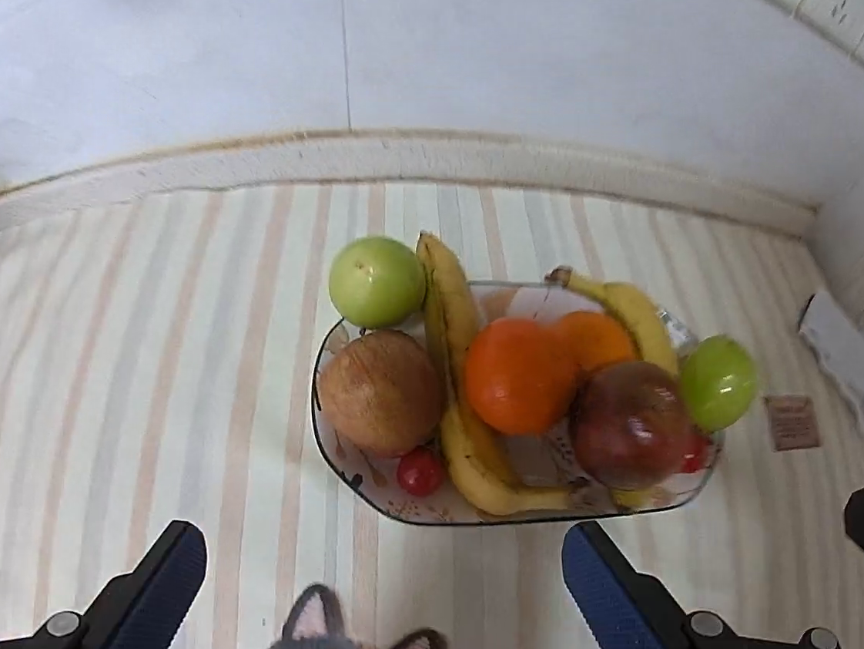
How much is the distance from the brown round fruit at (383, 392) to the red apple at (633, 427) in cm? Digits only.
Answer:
12.0
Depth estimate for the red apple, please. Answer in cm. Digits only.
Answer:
19.4
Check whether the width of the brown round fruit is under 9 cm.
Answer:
Yes
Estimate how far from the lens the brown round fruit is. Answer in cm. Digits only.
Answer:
22.9
